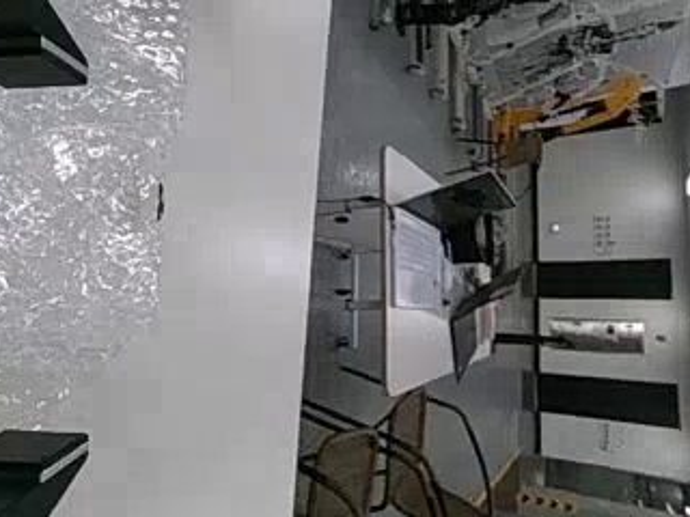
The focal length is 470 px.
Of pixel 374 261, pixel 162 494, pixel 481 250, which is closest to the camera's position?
pixel 162 494

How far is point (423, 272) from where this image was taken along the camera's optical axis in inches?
50.21

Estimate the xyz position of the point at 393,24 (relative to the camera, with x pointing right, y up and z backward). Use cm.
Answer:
(31.8, 156.0, -312.3)

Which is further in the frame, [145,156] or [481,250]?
[481,250]

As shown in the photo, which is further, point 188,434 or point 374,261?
point 374,261

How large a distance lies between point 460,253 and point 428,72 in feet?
8.74

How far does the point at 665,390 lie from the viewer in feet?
21.57

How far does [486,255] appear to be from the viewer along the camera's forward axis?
1546 mm

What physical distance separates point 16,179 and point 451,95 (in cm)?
450.5

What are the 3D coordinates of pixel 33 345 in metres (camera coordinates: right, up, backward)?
(-0.181, -0.051, -0.259)

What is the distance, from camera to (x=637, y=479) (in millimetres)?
6594

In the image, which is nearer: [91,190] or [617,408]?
[91,190]

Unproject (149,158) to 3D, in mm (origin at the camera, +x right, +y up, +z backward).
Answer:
(-142, 73, -330)

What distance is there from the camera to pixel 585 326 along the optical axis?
22.863ft

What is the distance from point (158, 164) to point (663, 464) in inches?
318.45

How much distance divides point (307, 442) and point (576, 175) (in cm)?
652.9

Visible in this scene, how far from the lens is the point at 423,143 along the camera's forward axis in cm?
360.8

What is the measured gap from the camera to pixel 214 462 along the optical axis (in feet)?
1.37

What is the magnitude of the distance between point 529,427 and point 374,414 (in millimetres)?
5423

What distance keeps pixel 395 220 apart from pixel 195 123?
0.75m

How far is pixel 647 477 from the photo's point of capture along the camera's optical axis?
21.505 feet

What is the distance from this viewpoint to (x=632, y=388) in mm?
6695

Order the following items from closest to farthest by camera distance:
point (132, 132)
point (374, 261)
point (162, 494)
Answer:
1. point (132, 132)
2. point (162, 494)
3. point (374, 261)
